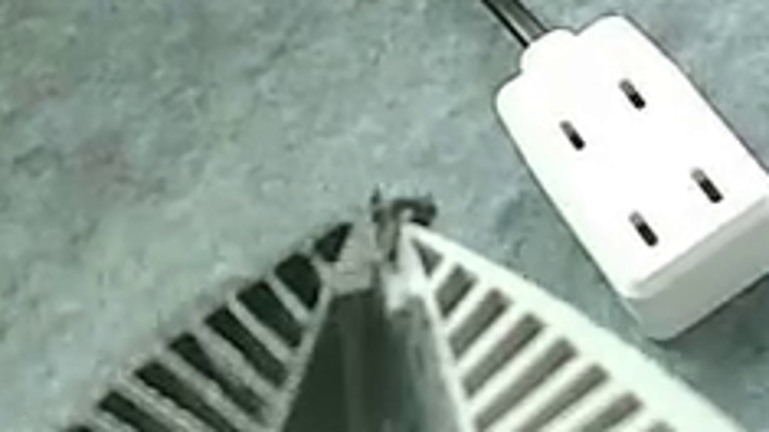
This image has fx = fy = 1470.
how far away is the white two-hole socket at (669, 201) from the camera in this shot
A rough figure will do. I'd estimate 23 cm.
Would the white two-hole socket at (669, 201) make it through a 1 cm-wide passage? nope
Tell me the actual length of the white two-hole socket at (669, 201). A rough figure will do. Roughly 6 cm.
